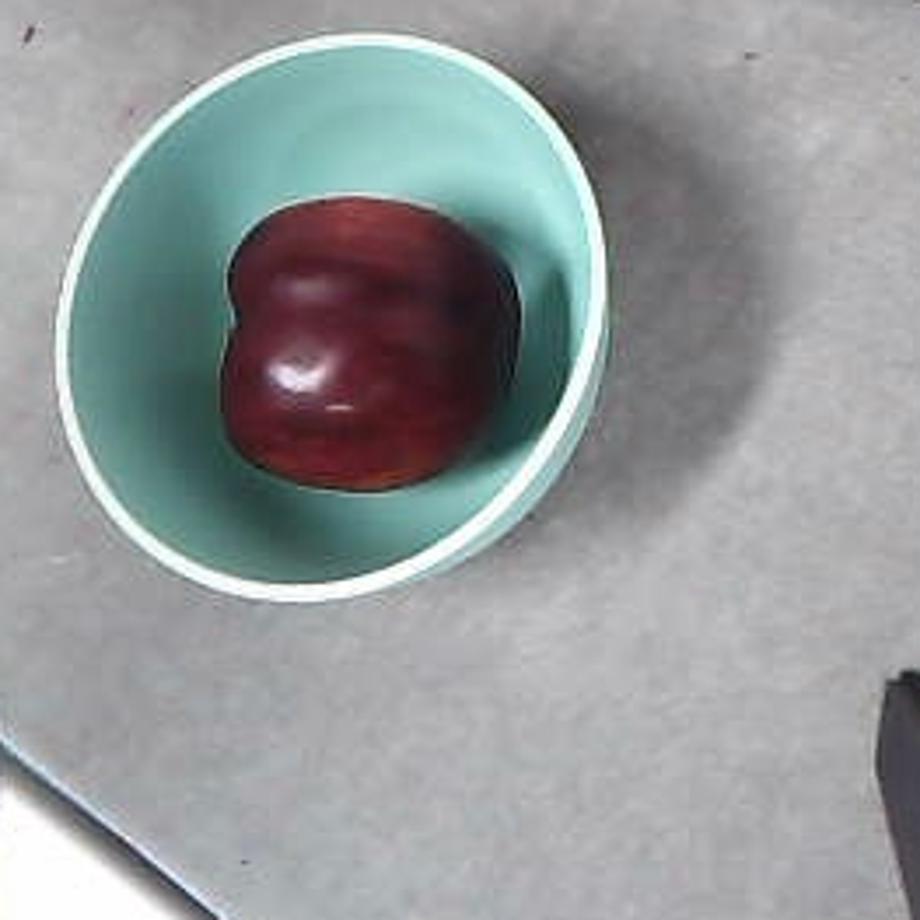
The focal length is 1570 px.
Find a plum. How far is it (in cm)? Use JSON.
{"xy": [365, 341], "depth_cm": 31.2}
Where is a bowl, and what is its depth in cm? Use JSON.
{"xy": [131, 393], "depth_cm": 34.7}
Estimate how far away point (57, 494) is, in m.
0.389
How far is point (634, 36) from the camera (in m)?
0.374
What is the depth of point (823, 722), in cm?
31.5
